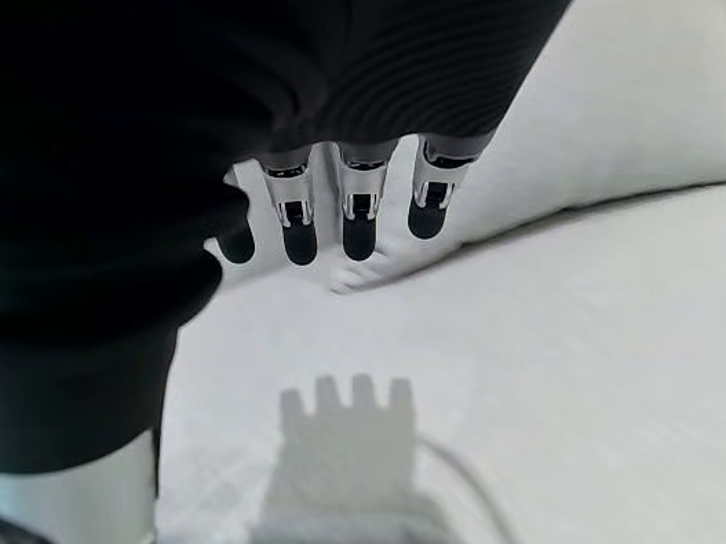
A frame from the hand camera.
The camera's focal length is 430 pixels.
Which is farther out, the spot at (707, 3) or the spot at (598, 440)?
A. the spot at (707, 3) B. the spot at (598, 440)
A

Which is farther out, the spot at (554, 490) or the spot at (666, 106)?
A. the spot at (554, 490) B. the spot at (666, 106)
B

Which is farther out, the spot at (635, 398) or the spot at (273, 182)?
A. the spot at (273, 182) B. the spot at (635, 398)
B

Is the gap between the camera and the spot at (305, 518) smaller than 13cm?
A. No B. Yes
A

